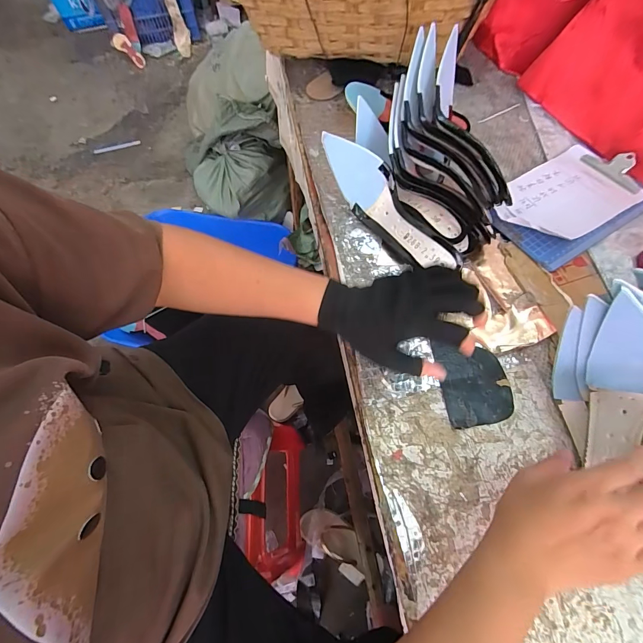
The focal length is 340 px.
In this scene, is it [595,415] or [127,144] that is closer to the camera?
[595,415]

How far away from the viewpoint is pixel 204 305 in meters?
0.397

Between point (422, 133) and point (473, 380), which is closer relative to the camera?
point (473, 380)

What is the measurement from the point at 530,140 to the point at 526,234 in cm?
20.3

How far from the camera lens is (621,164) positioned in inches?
19.95

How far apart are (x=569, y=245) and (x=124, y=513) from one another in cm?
60.8

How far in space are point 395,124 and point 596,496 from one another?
1.495ft

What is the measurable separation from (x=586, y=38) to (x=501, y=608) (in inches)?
28.96

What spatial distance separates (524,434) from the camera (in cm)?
37.4

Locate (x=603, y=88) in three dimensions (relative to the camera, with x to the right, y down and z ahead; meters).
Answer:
(0.420, -0.344, 0.526)

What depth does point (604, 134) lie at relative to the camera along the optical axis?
528 millimetres

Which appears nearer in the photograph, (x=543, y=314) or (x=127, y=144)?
(x=543, y=314)

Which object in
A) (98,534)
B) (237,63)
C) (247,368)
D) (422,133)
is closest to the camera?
(98,534)

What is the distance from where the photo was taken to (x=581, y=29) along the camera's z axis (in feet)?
1.735

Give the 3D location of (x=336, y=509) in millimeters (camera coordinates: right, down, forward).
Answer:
(45, 555, 973)

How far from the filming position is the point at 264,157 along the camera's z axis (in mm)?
1113

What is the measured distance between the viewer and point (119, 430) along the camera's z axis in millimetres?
356

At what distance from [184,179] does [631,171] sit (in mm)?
1596

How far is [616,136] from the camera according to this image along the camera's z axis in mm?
515

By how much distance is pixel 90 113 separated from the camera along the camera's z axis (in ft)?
6.123

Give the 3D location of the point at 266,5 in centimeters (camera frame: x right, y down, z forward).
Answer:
(-8.5, -48.4, 55.5)

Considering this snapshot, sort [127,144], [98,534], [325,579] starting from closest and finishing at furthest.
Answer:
[98,534]
[325,579]
[127,144]

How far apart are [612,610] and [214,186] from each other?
4.264ft
